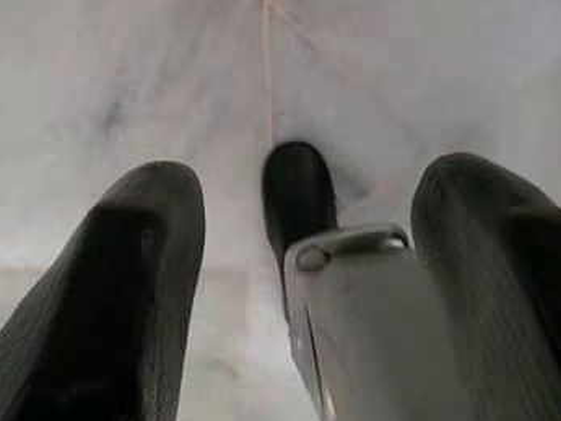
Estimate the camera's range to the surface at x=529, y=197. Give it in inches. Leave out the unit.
3.8
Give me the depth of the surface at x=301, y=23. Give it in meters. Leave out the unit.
0.657
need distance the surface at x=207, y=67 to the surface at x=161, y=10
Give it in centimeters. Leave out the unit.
7.4
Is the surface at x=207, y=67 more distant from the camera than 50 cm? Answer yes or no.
yes
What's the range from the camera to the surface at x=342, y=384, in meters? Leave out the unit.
0.204
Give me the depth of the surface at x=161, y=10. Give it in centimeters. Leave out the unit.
65.2
